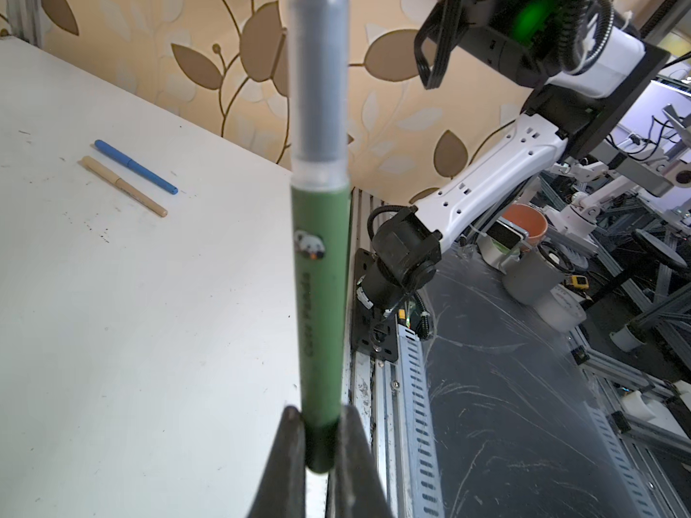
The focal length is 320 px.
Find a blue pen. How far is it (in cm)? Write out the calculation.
Position in the image: (119, 157)
Edges: (95, 142), (177, 192)
Size in the image = √((177 - 95)² + (192 - 142)²) = 96 px
True size ≈ 14.1 cm
Depth = focal length × true size / size in the image = 320 × 14.1 / 96 = 47.0 cm
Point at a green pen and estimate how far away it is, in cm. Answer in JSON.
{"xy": [316, 38], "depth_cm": 5.3}
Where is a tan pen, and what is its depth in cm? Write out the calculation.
Position in the image: (90, 162)
Edges: (82, 158), (166, 213)
Size in the image = √((166 - 82)² + (213 - 158)²) = 100 px
True size ≈ 14.1 cm
Depth = focal length × true size / size in the image = 320 × 14.1 / 100 = 45.1 cm
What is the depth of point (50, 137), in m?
0.466
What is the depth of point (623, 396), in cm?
62.1
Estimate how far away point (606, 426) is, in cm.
53.7
